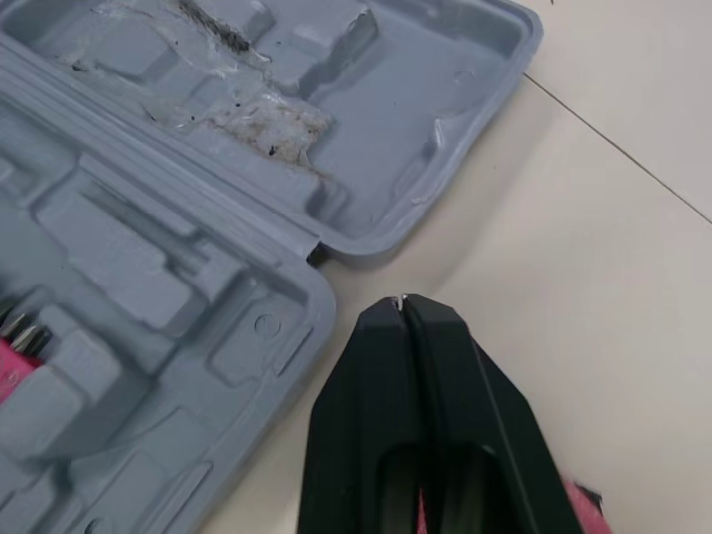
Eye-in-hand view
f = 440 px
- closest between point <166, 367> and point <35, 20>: point <166, 367>
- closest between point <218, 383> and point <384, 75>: point <218, 383>
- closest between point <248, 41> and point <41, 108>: point <41, 108>
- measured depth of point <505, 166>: 186 millimeters
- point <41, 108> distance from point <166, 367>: 110 millimeters
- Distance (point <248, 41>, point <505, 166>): 125 millimeters
